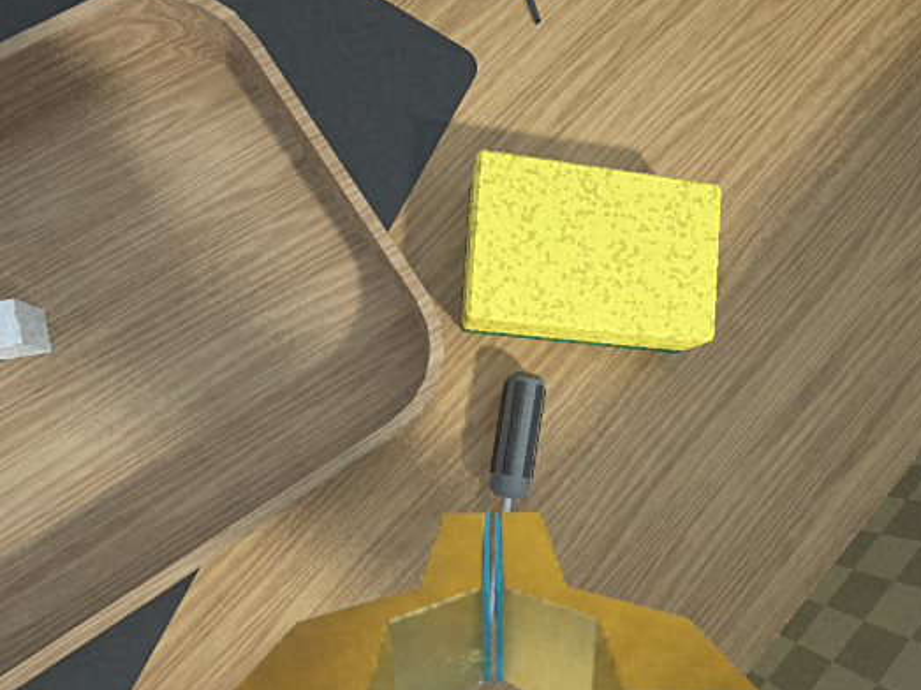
**Tell me whether the screwdriver located at (516,444) sits left of the fingers. (Y/N)**
N

**How do I reposition the tool tip sideways and up or down so it's aimed at the sponge located at (589,254), in inches? No need to be exact.**
Right by 2 inches and up by 2 inches

**Give me the fingertip distance to the tray located at (176,310). (Unit: inches) No need to be exact.**
8 inches

**move needed by the fingertips to reach the cube located at (22,330), gripper frame
(Unit: inches) No need to be exact.**
Left by 7 inches, up by 1 inch and forward by 5 inches

**Fingertips: closer than 12 inches to the surface at (173,206)? (Y/N)**
Y

